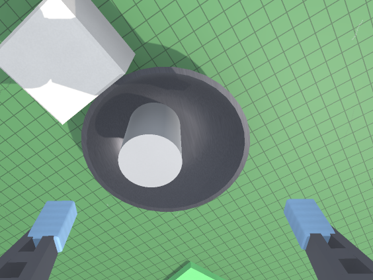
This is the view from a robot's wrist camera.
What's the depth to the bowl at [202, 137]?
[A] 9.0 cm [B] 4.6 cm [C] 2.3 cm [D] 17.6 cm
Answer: D
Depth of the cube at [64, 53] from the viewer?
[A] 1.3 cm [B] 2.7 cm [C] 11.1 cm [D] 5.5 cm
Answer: C
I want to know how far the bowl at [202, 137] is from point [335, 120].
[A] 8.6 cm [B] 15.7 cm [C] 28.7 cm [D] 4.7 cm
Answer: A
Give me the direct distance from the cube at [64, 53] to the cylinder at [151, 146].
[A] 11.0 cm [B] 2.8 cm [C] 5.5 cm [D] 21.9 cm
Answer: C
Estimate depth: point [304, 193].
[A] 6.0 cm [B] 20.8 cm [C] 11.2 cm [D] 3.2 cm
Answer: B
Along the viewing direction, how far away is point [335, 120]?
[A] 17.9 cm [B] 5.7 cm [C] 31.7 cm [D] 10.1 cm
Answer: A
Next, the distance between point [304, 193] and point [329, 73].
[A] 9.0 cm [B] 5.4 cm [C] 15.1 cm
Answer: A
